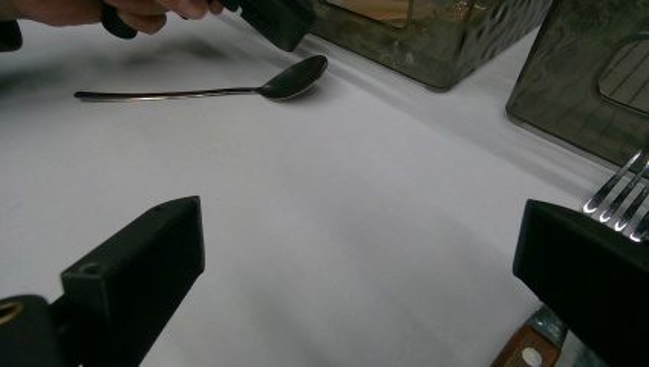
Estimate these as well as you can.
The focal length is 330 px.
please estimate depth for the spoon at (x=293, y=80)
The depth at the spoon at (x=293, y=80) is 21.9 cm.
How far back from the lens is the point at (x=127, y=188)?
From the viewpoint of this photo, the point at (x=127, y=188) is 18.0 cm away.
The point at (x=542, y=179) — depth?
The camera is separated from the point at (x=542, y=179) by 16.7 cm.
